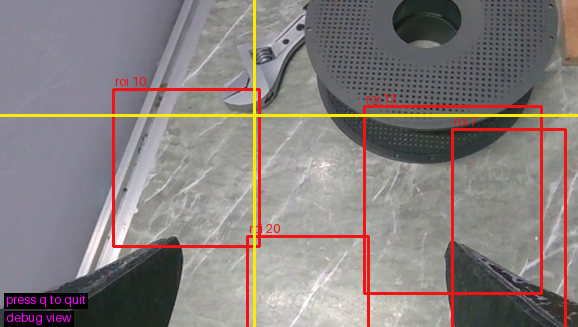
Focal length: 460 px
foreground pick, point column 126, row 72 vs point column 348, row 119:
point column 348, row 119
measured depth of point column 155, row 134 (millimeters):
478
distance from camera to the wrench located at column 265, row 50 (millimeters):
458
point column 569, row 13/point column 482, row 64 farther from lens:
point column 569, row 13
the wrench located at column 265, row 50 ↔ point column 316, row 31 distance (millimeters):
85
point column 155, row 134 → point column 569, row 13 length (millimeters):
409
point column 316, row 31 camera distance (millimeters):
386
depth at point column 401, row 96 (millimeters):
349
